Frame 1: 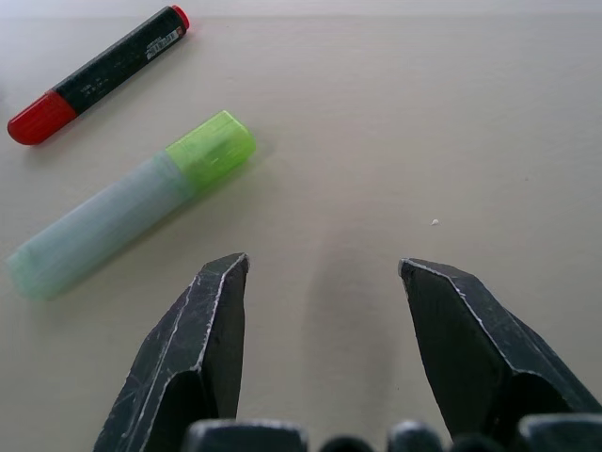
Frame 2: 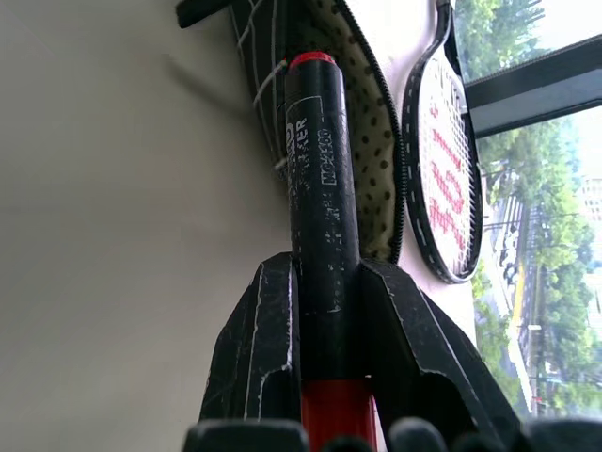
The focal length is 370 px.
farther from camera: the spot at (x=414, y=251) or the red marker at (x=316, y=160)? the spot at (x=414, y=251)
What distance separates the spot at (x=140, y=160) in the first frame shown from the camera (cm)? approx. 18.4 cm
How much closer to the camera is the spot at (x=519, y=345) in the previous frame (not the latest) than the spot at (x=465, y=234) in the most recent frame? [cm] 48.6 cm
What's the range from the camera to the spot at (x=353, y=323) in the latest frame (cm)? approx. 8.2 cm
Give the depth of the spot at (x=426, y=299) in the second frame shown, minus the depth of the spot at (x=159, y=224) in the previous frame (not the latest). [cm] -9.1 cm
